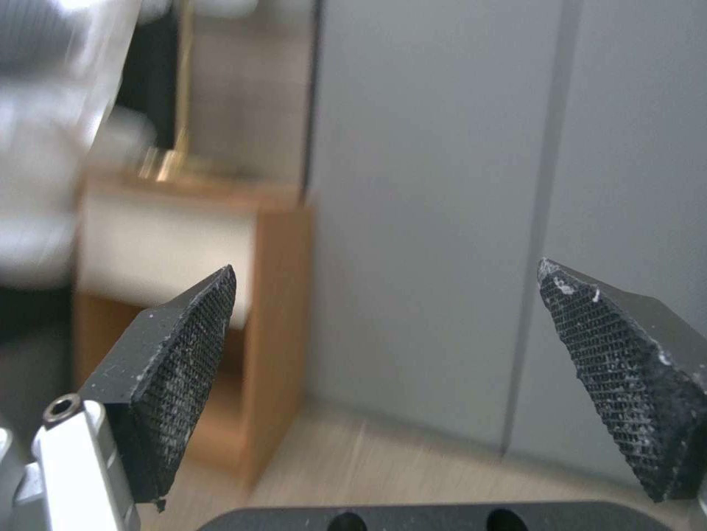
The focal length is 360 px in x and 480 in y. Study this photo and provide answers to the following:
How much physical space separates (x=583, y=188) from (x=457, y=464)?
540 mm

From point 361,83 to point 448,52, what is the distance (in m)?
0.198

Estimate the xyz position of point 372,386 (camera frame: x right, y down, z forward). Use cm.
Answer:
(4.7, 23.2, 90.7)

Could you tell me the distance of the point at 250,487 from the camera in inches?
26.33

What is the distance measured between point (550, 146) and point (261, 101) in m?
0.676

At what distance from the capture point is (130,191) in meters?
0.645

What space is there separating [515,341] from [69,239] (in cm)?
94.3

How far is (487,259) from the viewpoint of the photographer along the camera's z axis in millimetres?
822

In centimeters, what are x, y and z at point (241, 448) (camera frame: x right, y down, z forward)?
(-20.7, 25.6, 66.3)

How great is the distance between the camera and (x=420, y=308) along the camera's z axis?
864mm

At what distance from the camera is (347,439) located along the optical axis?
849mm

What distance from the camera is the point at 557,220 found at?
0.776m

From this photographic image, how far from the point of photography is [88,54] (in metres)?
0.737

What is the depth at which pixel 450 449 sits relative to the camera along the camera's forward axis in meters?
0.873

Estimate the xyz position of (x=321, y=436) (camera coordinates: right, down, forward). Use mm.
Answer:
(-76, 305, 846)

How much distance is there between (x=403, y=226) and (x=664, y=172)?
0.543m

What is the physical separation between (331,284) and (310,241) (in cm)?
9.7

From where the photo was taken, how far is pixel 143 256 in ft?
2.146
